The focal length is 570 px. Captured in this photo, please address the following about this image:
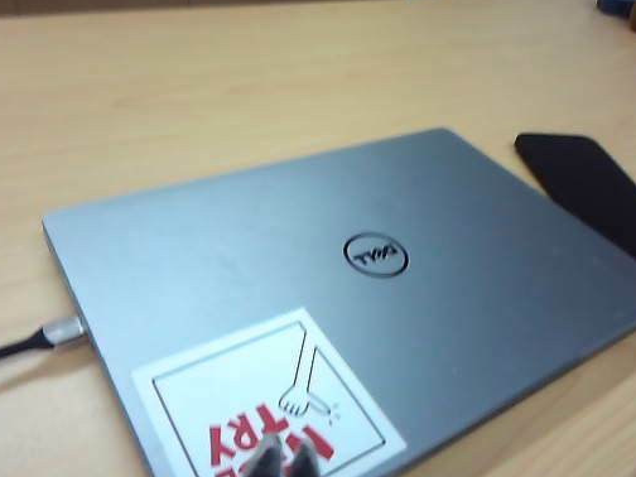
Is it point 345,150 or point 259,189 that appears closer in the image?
point 259,189

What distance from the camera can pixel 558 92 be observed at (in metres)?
0.640

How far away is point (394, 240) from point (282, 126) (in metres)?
0.189

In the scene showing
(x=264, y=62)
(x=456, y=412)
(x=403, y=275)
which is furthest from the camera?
(x=264, y=62)

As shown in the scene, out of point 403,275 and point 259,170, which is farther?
point 259,170

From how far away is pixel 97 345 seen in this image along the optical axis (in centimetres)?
27.0

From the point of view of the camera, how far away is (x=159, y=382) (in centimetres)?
25.7

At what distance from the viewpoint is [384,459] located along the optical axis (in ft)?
0.791

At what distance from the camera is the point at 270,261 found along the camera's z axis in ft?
1.080

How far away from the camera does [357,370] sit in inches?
10.86

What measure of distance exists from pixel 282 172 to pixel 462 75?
0.341 meters

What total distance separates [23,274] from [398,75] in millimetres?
437

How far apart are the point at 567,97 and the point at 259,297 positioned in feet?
1.604

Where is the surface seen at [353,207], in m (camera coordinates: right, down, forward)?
(0.024, -0.021, 0.382)

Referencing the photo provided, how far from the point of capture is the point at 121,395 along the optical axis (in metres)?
0.251

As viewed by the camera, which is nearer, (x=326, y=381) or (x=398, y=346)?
(x=326, y=381)

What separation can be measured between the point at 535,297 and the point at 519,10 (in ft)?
2.320

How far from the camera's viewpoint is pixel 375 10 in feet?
2.605

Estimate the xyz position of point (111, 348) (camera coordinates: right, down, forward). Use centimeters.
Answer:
(-9.5, 5.1, 26.9)

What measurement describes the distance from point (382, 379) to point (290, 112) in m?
0.313

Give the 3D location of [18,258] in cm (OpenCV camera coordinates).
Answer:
(-17.2, 1.1, 33.9)

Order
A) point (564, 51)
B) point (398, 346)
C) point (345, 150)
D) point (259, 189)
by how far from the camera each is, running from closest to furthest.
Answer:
point (398, 346)
point (259, 189)
point (345, 150)
point (564, 51)

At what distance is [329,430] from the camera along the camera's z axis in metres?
0.248
